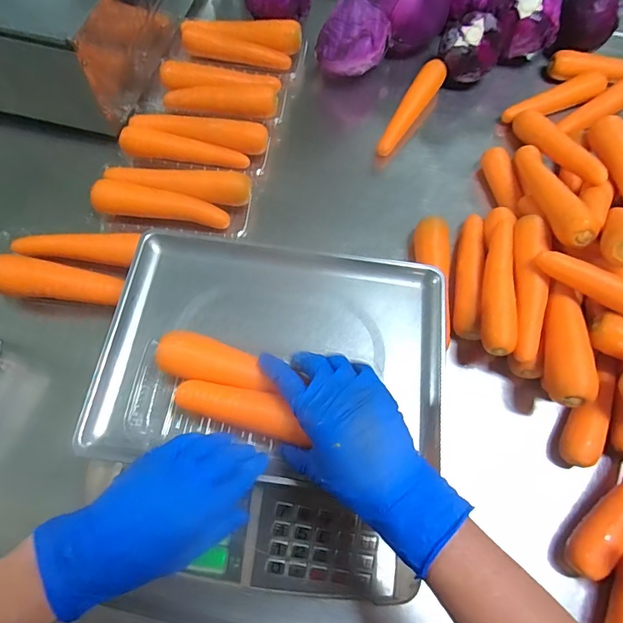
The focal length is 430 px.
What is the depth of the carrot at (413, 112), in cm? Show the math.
Endpoints: (442, 61), (380, 157)
True size: about 19.5 cm
Size in the image = sqrt((442 - 380)^2 + (157 - 61)^2) = 114 px
Distance from the camera = focal length * true size / size in the image = 430 * 19.5 / 114 = 73.6 cm
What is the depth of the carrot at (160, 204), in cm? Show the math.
Endpoints: (89, 194), (229, 217)
True size: about 19.4 cm
Size in the image = sqrt((229 - 89)^2 + (217 - 194)^2) = 142 px
Distance from the camera = focal length * true size / size in the image = 430 * 19.4 / 142 = 58.7 cm
